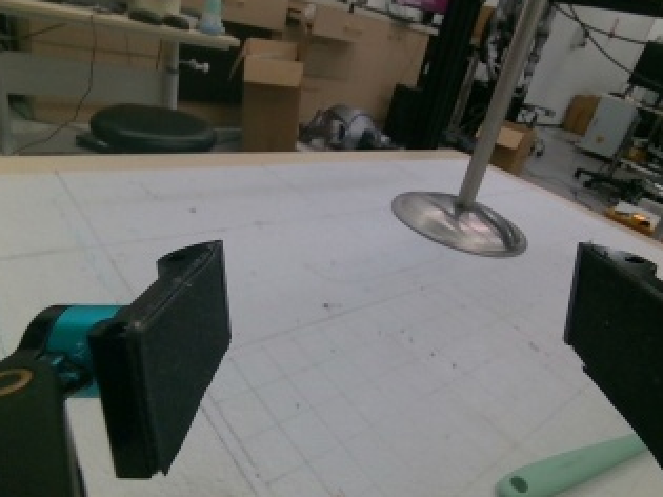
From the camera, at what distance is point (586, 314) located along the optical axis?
0.303 ft

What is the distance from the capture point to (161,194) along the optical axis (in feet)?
1.321

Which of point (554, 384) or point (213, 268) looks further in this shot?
point (554, 384)

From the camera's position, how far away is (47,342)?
0.073 metres

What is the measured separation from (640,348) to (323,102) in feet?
10.343

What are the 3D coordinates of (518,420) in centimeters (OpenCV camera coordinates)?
(10.3, 9.4, 24.5)

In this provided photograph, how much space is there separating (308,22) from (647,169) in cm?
257.4

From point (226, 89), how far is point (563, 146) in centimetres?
307.3

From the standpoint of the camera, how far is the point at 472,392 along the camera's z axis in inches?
10.16

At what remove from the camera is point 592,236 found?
1.769 ft

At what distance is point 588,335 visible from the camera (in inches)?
3.59

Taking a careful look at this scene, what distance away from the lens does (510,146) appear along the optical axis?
283.9cm

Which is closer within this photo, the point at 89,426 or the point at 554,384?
the point at 89,426

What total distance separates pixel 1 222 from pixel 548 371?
0.377m

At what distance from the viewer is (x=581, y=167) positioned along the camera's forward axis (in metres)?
3.629

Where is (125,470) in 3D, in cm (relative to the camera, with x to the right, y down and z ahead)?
(-2.9, 3.1, 6.5)

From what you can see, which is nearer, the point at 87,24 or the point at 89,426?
the point at 89,426

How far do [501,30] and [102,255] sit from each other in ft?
12.647

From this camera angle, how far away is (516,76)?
0.412m

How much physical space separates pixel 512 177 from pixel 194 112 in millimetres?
2247

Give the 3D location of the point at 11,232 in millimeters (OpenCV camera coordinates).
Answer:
(-210, -10, 308)

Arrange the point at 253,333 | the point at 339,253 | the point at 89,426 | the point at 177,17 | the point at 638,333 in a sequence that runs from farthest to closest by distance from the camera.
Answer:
the point at 177,17 > the point at 339,253 > the point at 253,333 > the point at 89,426 > the point at 638,333

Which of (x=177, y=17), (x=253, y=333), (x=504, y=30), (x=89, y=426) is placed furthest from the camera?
(x=504, y=30)
